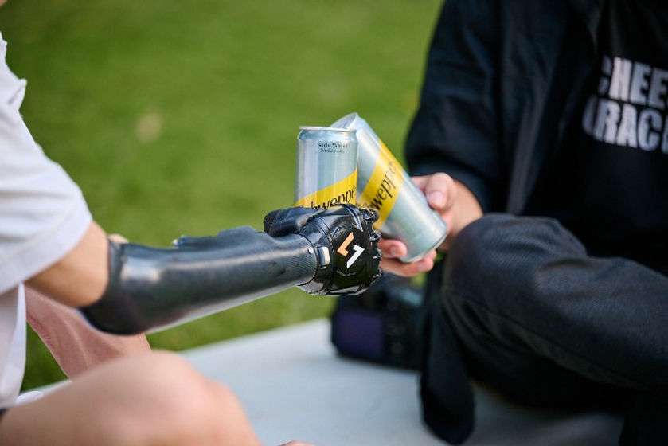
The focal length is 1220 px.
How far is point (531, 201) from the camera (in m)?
1.272
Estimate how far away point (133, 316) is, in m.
0.881
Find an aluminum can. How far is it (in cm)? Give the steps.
Position in the image: (392, 194)
Edge pixels: (345, 116), (427, 252)
Size in the image = sqrt((427 - 345)^2 + (252 - 116)^2) = 159 px
Physical size ≈ 14.3 cm
Distance from the camera = focal length * physical size / size in the image = 1220 * 14.3 / 159 = 109.7 cm
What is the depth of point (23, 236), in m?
0.832
